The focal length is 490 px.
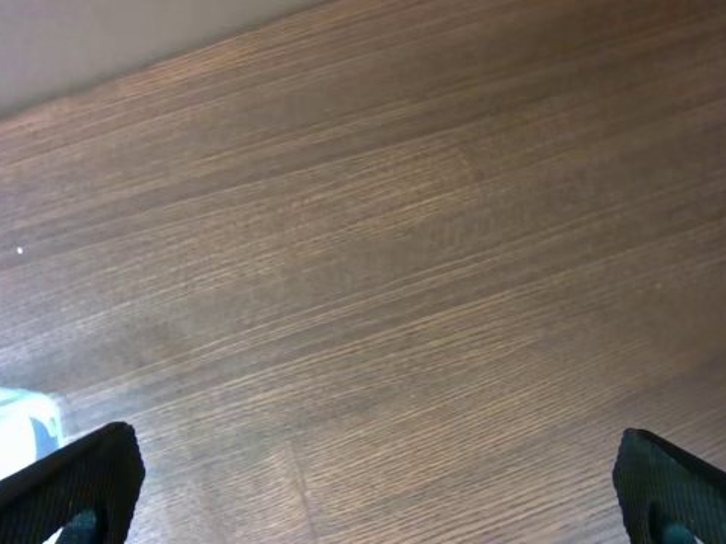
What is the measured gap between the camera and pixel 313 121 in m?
0.35

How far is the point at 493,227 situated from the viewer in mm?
319

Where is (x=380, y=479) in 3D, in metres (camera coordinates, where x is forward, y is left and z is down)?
(0.281, -0.010, 0.119)

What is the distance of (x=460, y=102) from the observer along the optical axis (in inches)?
13.62

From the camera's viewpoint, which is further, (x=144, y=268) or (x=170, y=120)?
(x=170, y=120)

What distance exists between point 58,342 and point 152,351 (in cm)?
6.1

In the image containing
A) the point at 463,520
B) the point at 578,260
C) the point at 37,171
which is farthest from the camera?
the point at 37,171

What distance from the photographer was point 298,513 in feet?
0.91

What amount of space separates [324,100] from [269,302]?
151 mm

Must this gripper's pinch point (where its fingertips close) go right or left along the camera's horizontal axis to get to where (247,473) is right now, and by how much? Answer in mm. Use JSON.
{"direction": "left", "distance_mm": 69}

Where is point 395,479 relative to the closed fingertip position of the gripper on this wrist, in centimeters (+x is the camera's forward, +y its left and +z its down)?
(18.5, -1.6, 8.5)

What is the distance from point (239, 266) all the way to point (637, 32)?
13.18 inches

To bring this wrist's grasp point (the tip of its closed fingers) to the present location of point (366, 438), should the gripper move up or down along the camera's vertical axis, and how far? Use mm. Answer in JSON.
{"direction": "down", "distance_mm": 63}

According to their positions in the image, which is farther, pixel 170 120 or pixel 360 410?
pixel 170 120

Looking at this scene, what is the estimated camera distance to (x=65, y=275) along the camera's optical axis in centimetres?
32.5

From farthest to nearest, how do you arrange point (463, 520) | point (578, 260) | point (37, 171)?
point (37, 171) → point (578, 260) → point (463, 520)

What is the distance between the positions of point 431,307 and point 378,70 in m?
0.18

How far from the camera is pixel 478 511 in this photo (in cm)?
27.3

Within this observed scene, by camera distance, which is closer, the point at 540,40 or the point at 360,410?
the point at 360,410

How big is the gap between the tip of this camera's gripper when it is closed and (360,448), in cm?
20.3

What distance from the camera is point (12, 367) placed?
0.31 metres

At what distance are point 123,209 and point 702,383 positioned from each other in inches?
15.13

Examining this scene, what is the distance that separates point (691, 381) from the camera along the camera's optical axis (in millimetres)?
285

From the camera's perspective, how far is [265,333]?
1.009 ft

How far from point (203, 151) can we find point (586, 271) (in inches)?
10.60

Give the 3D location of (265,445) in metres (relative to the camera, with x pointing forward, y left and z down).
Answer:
(0.290, 0.057, 0.102)

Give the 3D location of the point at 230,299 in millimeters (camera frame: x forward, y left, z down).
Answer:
(315, 84, 18)
